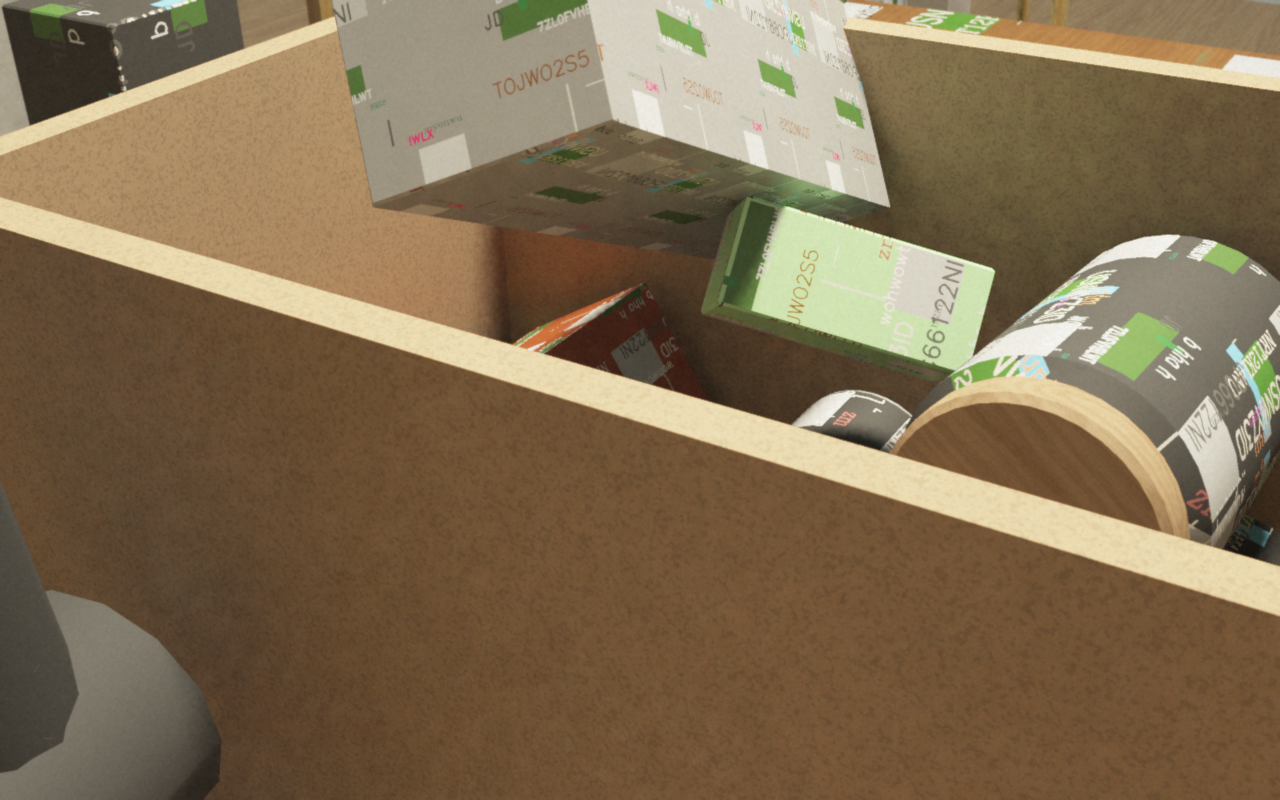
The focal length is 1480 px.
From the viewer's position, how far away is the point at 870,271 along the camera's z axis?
0.413 meters

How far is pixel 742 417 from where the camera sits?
0.895 ft

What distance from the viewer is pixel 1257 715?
229mm

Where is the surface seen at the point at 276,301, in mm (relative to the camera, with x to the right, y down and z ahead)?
(-78, -21, 320)

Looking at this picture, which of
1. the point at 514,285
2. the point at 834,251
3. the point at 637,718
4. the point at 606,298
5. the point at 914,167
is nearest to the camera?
the point at 637,718

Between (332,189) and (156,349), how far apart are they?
182mm

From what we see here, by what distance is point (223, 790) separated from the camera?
423 mm

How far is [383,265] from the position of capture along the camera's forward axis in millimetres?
551

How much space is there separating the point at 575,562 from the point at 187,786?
0.114 metres

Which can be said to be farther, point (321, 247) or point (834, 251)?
point (321, 247)

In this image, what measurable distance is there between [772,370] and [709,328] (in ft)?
0.098

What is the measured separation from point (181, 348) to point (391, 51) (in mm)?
83

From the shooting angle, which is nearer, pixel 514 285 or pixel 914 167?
pixel 914 167

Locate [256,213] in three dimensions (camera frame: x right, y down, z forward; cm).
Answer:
(-12.6, -6.1, 48.9)

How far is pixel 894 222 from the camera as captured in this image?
51.0 centimetres

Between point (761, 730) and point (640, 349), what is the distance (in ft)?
0.900

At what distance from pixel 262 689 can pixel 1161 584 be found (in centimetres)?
24.4

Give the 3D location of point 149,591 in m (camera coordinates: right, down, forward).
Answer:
(-0.131, 0.051, 0.396)

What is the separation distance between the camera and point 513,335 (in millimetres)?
634

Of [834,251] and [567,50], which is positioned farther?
[834,251]

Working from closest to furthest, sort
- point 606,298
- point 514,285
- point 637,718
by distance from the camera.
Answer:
point 637,718 < point 606,298 < point 514,285

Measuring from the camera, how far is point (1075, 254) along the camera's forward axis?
1.573 ft

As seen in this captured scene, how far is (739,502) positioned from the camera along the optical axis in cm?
26.8
